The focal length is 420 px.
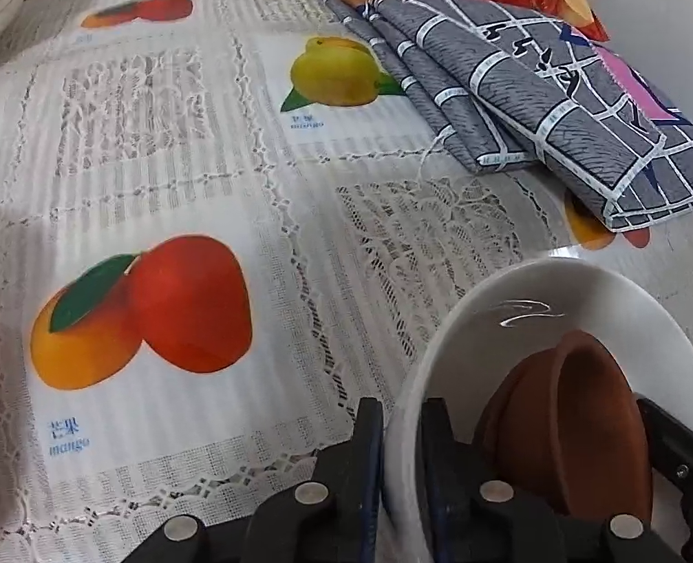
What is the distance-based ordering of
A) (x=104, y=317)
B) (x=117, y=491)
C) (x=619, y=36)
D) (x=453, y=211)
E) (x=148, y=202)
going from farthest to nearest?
(x=619, y=36) → (x=453, y=211) → (x=148, y=202) → (x=104, y=317) → (x=117, y=491)

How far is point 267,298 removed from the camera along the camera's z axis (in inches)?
5.86

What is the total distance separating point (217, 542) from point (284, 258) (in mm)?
108

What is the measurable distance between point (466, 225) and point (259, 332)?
102mm

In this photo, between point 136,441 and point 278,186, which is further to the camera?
point 278,186

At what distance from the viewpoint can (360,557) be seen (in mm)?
62

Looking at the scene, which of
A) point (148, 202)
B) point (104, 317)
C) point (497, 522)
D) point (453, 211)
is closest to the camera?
point (497, 522)

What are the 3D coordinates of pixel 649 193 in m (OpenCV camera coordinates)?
(0.193, -0.061, 0.219)

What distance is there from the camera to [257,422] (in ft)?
0.421

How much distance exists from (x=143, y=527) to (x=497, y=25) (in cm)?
31.3

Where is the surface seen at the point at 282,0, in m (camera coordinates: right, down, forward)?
(-0.055, -0.211, 0.266)

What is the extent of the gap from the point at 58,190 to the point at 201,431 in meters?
0.122

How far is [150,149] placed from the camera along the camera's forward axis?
170mm

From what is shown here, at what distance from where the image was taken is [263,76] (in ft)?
0.692

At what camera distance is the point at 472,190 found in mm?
194

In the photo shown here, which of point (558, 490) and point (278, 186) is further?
point (278, 186)

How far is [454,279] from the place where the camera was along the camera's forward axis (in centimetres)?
17.1

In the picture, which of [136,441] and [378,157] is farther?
[378,157]

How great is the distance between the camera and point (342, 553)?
0.206ft

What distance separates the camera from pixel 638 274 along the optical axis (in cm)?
20.2

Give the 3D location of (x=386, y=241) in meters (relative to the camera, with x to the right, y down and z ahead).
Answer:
(0.016, -0.016, 0.171)

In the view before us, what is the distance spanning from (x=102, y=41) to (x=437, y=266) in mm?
247

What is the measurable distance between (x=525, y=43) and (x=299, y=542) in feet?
0.945
